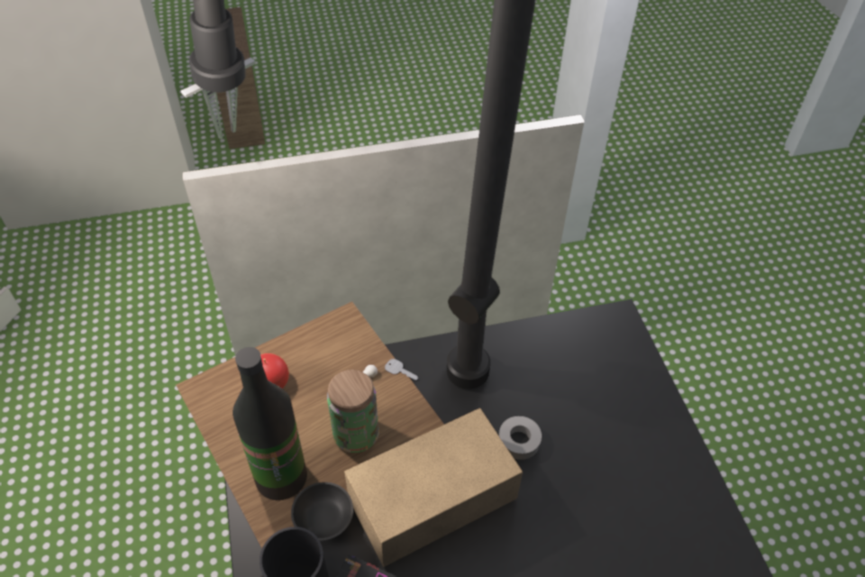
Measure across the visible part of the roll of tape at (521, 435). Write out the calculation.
Real span ≈ 6.5 cm
Edges: (510, 418), (534, 454)
Apparent span = √((534 − 510)² + (454 − 418)²) = 43 px
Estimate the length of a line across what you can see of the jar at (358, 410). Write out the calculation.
Real span ≈ 6.5 cm
Edges: (330, 412), (376, 409)
Apparent span = √((376 − 330)² + (412 − 409)²) = 46 px
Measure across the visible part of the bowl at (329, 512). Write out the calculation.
Real span ≈ 8.2 cm
Edges: (298, 495), (348, 523)
Apparent span = √((348 − 298)² + (523 − 495)²) = 57 px
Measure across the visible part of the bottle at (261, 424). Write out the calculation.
Real span ≈ 7.3 cm
Edges: (237, 430), (294, 417)
Apparent span = √((294 − 237)² + (430 − 417)²) = 58 px
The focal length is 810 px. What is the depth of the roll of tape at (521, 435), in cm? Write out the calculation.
Depth = focal length × real span ÷ apparent span = 810 × 6.5 ÷ 43 = 122.4 cm
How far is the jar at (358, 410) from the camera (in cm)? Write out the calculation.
Depth = focal length × real span ÷ apparent span = 810 × 6.5 ÷ 46 = 114.5 cm
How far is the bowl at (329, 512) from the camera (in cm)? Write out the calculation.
Depth = focal length × real span ÷ apparent span = 810 × 8.2 ÷ 57 = 116.5 cm
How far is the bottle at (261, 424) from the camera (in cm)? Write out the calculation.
Depth = focal length × real span ÷ apparent span = 810 × 7.3 ÷ 58 = 101.9 cm
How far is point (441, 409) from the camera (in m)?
1.270
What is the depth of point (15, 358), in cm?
226.0
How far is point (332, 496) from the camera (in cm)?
116.1
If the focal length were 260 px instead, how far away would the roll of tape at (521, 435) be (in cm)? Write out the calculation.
Depth = focal length × real span ÷ apparent span = 260 × 6.5 ÷ 43 = 39.3 cm
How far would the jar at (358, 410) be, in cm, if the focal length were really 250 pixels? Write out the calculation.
Depth = focal length × real span ÷ apparent span = 250 × 6.5 ÷ 46 = 35.3 cm
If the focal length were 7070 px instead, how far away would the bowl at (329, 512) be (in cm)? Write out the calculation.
Depth = focal length × real span ÷ apparent span = 7070 × 8.2 ÷ 57 = 1017.1 cm
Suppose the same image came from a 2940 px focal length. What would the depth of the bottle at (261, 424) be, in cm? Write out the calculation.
Depth = focal length × real span ÷ apparent span = 2940 × 7.3 ÷ 58 = 370.0 cm
